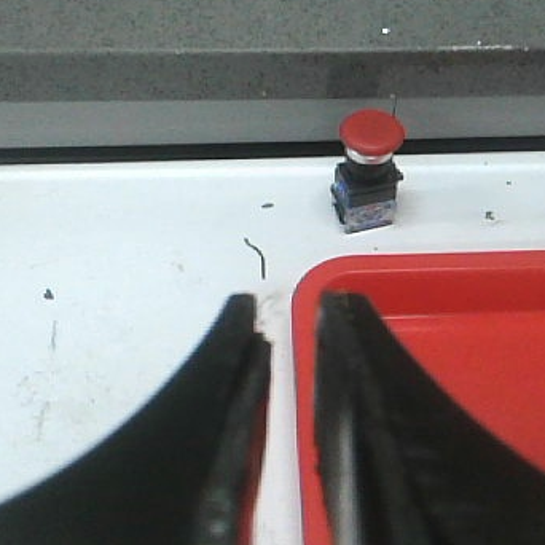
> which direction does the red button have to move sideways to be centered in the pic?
left
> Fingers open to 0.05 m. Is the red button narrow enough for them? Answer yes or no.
yes
